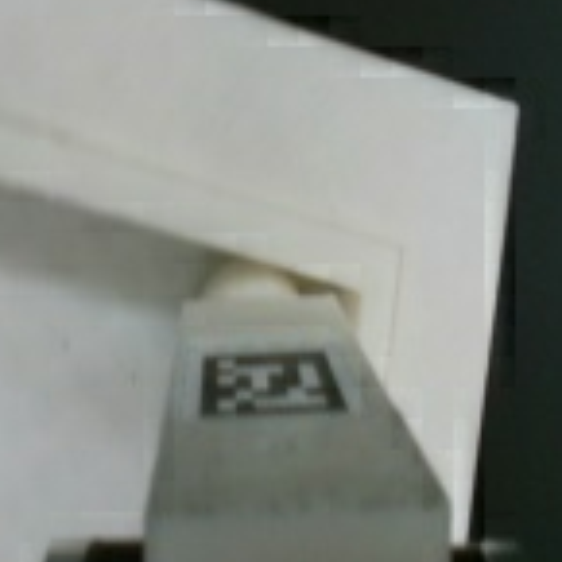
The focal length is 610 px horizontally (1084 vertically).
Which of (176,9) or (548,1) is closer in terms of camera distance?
(176,9)

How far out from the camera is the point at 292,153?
0.402 feet

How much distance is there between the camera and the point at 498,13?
0.505 ft

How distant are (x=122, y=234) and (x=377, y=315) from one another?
62mm

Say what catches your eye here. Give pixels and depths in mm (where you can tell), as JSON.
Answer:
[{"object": "leg", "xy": [281, 451]}, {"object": "tray", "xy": [36, 335], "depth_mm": 146}]

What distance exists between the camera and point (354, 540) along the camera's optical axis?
6.3 cm

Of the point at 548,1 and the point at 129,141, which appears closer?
the point at 129,141

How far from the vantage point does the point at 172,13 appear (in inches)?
4.61

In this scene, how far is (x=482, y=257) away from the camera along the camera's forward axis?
0.13 meters

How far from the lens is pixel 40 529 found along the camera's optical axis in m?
0.15

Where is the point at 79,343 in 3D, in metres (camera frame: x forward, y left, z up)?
(0.147, 0.049, -0.009)

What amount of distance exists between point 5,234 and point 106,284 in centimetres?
2.5

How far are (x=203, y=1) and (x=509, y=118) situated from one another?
6.3 centimetres

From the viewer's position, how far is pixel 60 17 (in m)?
0.12

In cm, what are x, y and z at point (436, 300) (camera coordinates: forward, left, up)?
(12.9, -3.2, -0.2)

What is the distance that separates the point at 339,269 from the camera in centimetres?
12.6

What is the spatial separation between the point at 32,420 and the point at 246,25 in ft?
0.26
